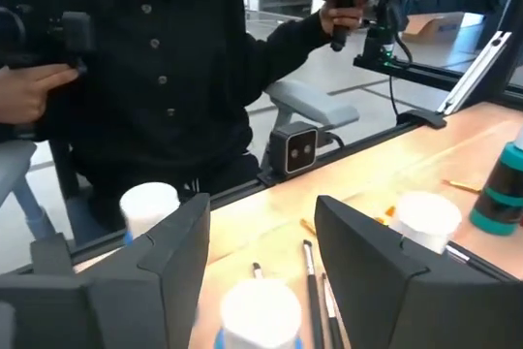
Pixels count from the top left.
Tap the cup seen at (427, 218) on its right side, camera view. Does the cup seen at (427, 218) end up farther or closer, relative to the blue paint bottle seen at (522, 170)? Answer in JSON. Answer: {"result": "farther"}
Quick one: tapping the blue paint bottle seen at (522, 170) to move it farther from the cup seen at (427, 218). left or right side, as seen in the image? Answer in JSON. Answer: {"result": "left"}
